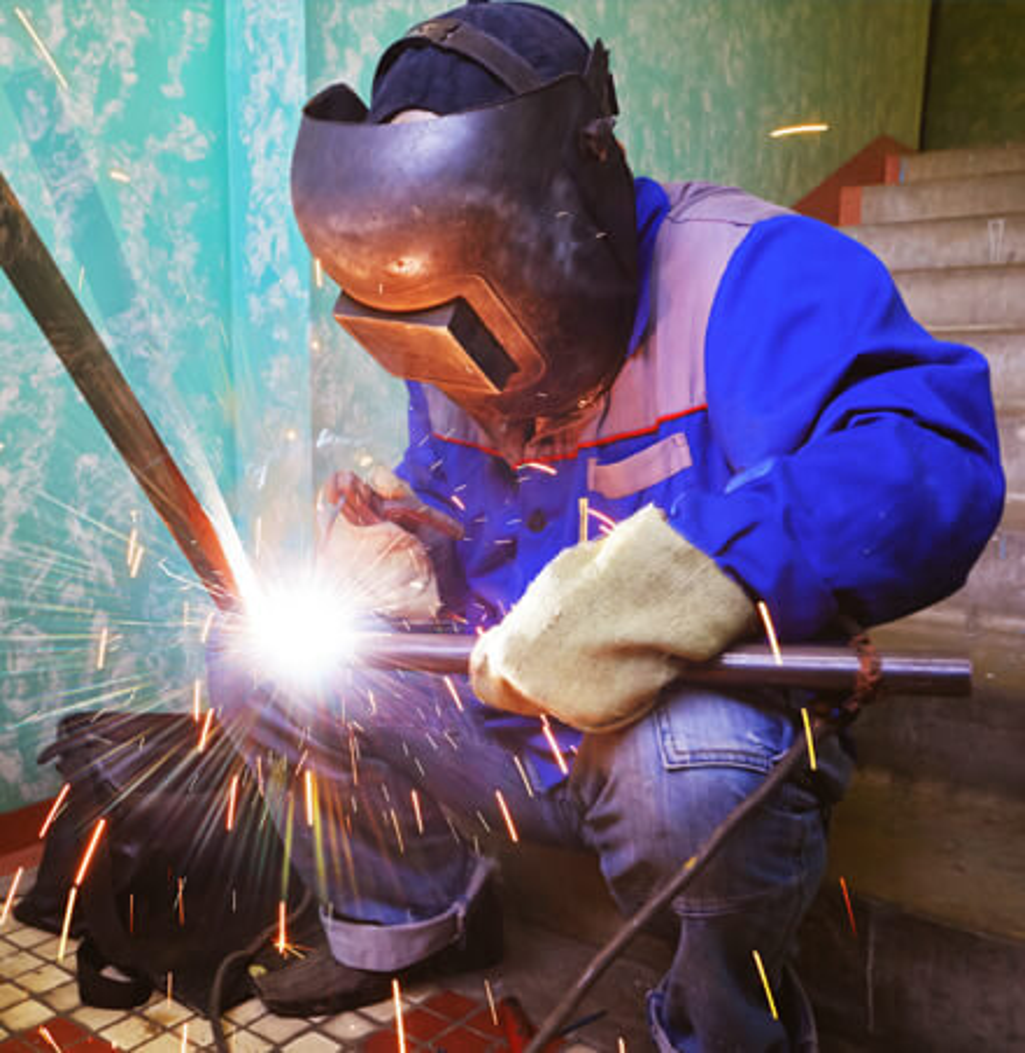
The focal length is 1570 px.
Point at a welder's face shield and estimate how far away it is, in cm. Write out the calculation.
Location: (476, 243)
Edges: (301, 126), (627, 343)
Apparent size = sqrt((627 - 301)^2 + (343 - 126)^2) = 392 px
Real size ≈ 28.3 cm
Depth = focal length * real size / apparent size = 1570 * 28.3 / 392 = 113.3 cm
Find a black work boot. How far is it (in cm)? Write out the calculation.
Location: (373, 986)
Edges: (262, 998), (502, 933)
Apparent size = sqrt((502 - 262)^2 + (998 - 933)^2) = 249 px
Real size ≈ 21.9 cm
Depth = focal length * real size / apparent size = 1570 * 21.9 / 249 = 138.1 cm
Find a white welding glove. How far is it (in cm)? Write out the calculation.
Location: (611, 627)
Edges: (478, 695), (720, 571)
Apparent size = sqrt((720 - 478)^2 + (695 - 571)^2) = 272 px
Real size ≈ 17.4 cm
Depth = focal length * real size / apparent size = 1570 * 17.4 / 272 = 100.4 cm
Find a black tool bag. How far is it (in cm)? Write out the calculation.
Location: (157, 858)
Edges: (140, 716), (178, 1000)
Apparent size = sqrt((178 - 140)^2 + (1000 - 716)^2) = 287 px
Real size ≈ 26.4 cm
Depth = focal length * real size / apparent size = 1570 * 26.4 / 287 = 144.4 cm
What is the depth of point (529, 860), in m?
1.498
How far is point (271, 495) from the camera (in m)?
1.848
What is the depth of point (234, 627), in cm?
134.0
